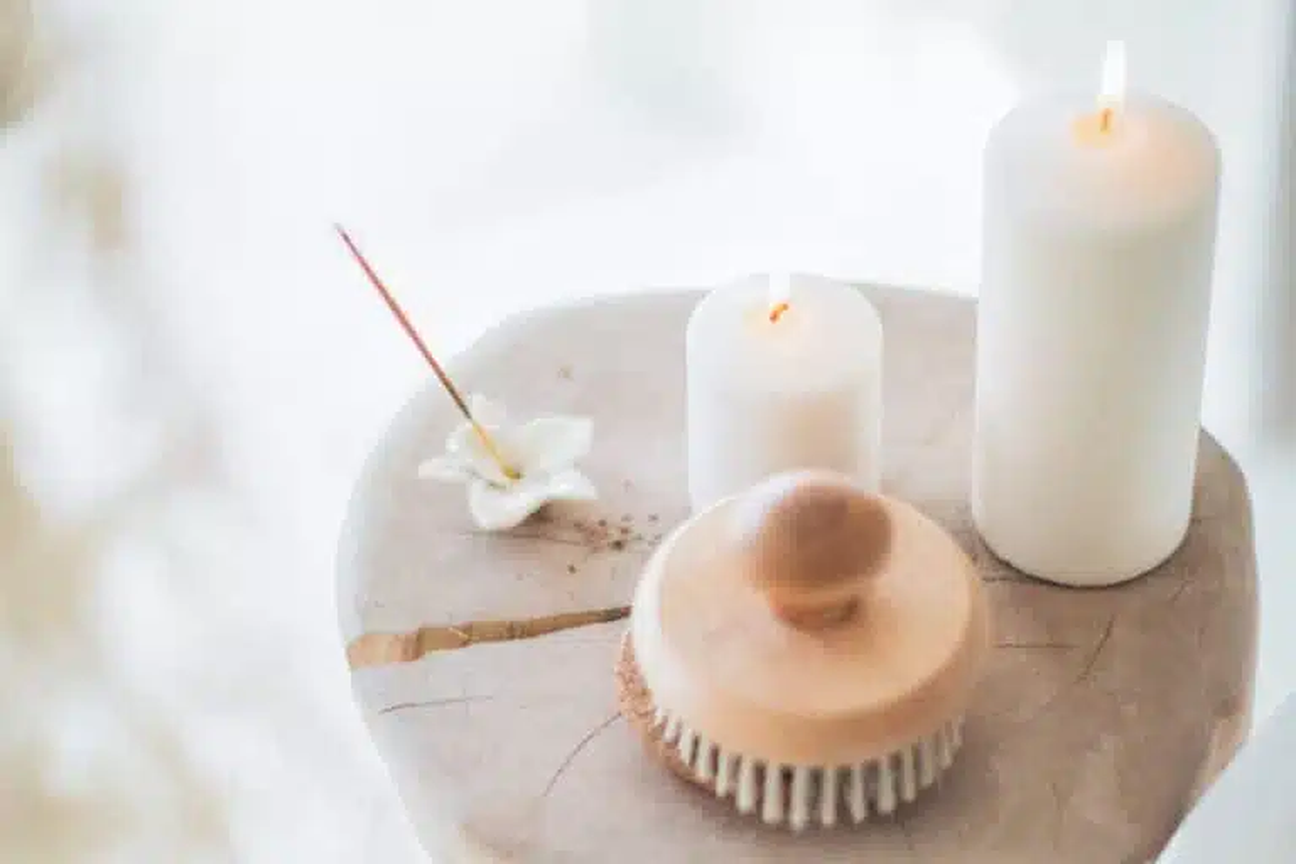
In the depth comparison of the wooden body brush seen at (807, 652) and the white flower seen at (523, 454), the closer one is the wooden body brush.
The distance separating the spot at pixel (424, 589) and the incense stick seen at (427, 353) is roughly 7.6 cm.
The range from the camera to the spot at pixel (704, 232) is 116.1 cm.
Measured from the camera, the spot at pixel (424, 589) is 85.5 cm away.
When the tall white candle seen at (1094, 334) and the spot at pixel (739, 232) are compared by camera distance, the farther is the spot at pixel (739, 232).
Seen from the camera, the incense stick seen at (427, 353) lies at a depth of 86.0 cm.
